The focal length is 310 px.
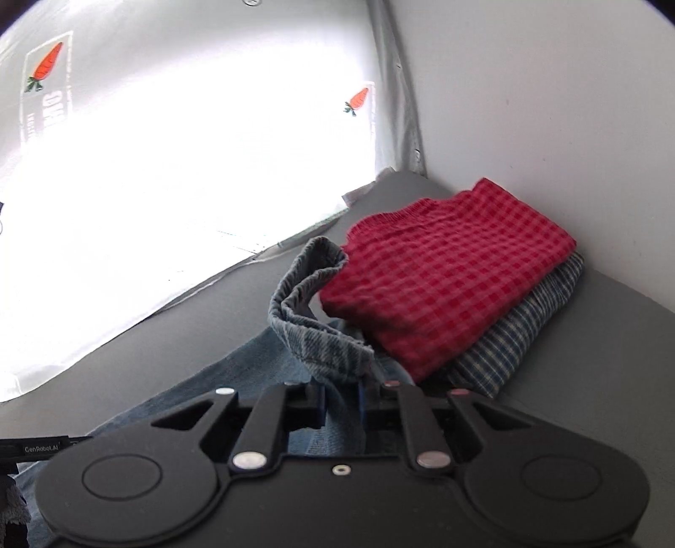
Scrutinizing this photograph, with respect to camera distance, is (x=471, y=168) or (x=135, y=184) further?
(x=471, y=168)

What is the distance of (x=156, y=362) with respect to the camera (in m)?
0.364

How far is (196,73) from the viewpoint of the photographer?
312mm

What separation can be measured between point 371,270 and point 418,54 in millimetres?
397

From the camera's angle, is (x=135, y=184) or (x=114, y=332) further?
(x=114, y=332)

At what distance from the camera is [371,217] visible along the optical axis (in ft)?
1.241

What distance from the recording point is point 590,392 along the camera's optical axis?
204 mm

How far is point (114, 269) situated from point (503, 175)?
23.15 inches

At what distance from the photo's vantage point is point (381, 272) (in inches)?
11.66

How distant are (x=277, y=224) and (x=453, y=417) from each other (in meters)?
0.481

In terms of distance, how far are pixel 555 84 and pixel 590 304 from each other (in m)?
0.258

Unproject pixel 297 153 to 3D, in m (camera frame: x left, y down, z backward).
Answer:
(0.078, -0.223, -0.469)

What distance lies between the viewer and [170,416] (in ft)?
0.233

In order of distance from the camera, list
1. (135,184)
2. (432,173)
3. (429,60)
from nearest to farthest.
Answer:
(135,184) < (429,60) < (432,173)

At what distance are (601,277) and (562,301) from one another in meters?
0.094

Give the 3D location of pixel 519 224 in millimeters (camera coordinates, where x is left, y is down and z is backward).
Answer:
(-199, -77, -317)

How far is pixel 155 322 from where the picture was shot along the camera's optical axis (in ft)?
1.457

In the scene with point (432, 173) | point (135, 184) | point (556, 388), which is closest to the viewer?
point (556, 388)

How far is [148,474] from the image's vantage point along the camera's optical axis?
0.044 m

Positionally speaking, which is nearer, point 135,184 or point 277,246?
point 135,184

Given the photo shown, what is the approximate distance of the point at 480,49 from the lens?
30.1 centimetres

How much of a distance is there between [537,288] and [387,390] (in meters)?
0.247

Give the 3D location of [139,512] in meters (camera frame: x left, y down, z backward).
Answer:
(0.035, 0.037, -0.034)
